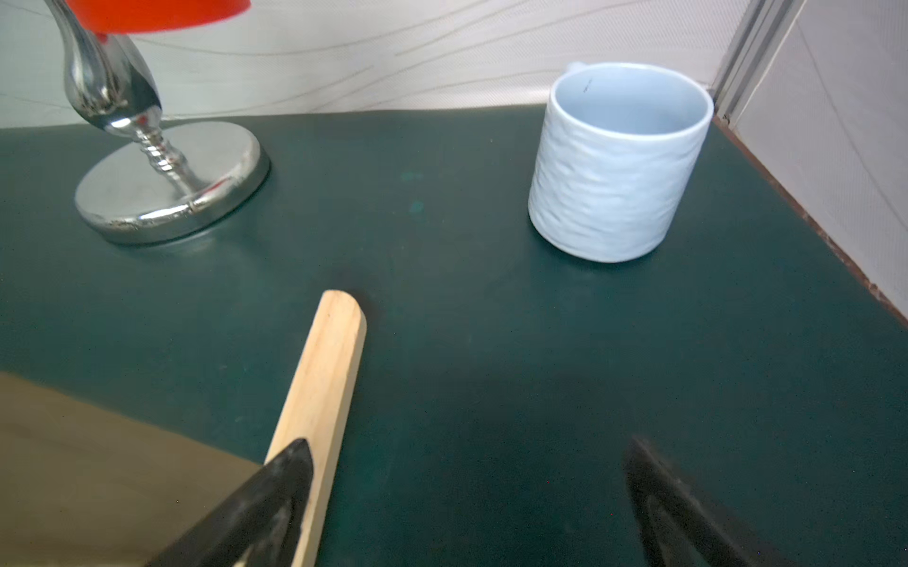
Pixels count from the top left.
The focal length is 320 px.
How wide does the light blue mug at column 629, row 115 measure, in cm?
About 9.3 cm, judging by the image.
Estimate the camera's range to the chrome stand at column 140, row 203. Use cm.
Around 27.5 cm.
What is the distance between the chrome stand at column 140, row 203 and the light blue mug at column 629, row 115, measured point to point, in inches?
About 16.0 in apart.
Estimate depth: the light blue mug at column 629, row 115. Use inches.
About 9.2 in.
